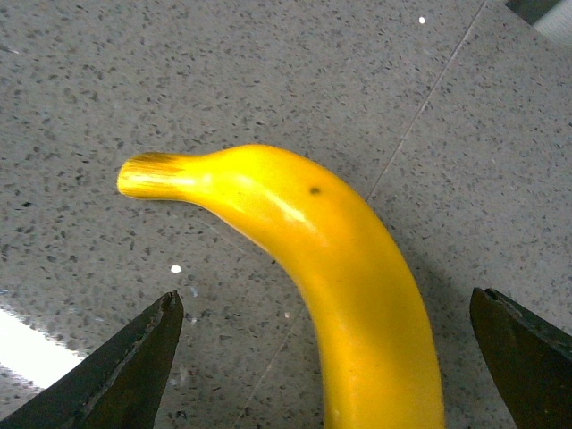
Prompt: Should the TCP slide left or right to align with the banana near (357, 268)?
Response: right

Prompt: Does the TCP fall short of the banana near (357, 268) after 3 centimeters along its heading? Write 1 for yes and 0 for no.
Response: 0

